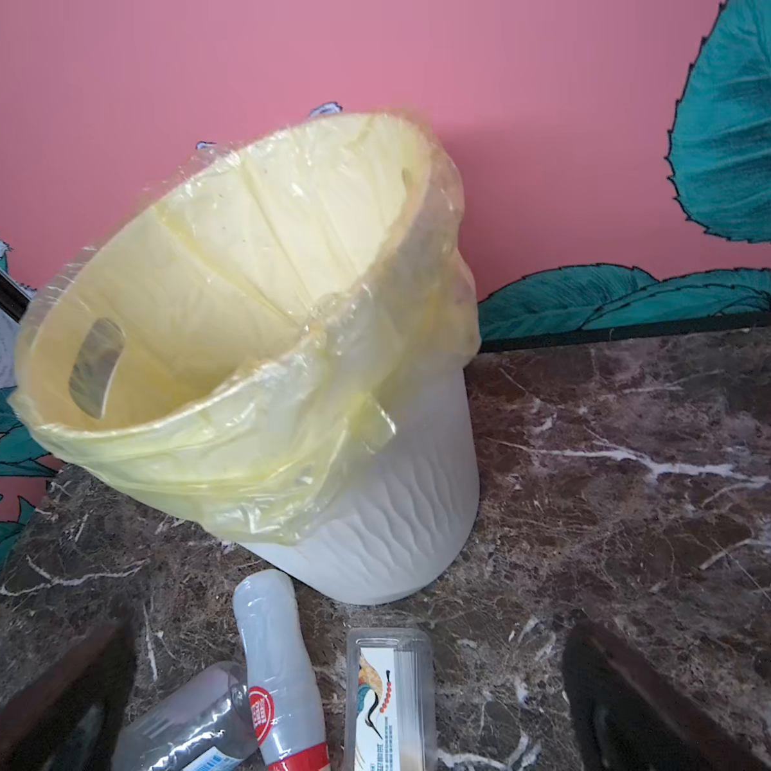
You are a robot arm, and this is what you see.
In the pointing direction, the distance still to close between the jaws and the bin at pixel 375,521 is 15.2 centimetres.
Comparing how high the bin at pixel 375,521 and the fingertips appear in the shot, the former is higher.
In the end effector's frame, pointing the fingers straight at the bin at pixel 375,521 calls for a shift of 1.8 centimetres right and 10.3 centimetres down.
